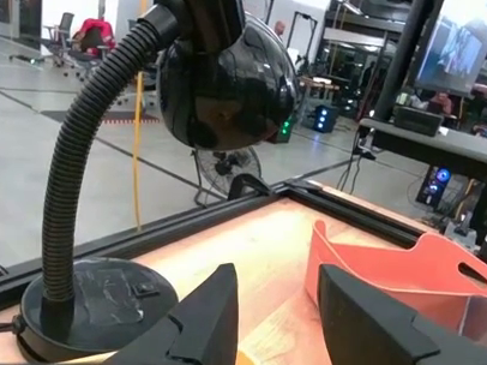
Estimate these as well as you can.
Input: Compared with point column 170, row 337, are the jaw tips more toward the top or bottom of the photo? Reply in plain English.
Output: The jaw tips are nearer the top of the photo than point column 170, row 337.
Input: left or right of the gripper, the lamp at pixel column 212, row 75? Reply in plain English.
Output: To bring the tool in line with the lamp at pixel column 212, row 75, nudge it left.
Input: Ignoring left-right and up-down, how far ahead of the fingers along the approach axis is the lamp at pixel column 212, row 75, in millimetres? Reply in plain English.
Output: In the pointing direction, the distance still to close between the jaws and the lamp at pixel column 212, row 75 is 226 mm.
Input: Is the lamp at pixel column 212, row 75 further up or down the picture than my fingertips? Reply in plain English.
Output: In the picture, the lamp at pixel column 212, row 75 appears further up.
